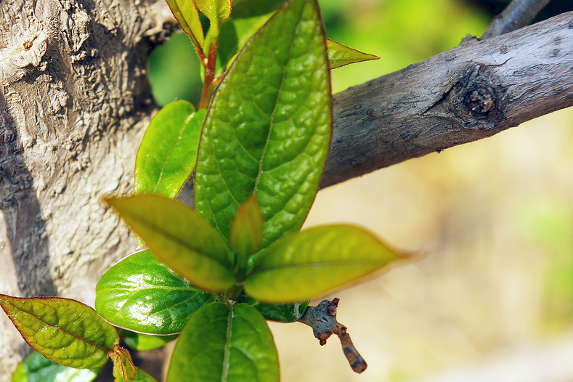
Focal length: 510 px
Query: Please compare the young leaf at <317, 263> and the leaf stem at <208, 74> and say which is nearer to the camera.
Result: young leaf
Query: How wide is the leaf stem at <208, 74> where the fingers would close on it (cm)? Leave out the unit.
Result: 0.3
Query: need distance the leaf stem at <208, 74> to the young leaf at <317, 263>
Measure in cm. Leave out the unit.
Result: 7.4
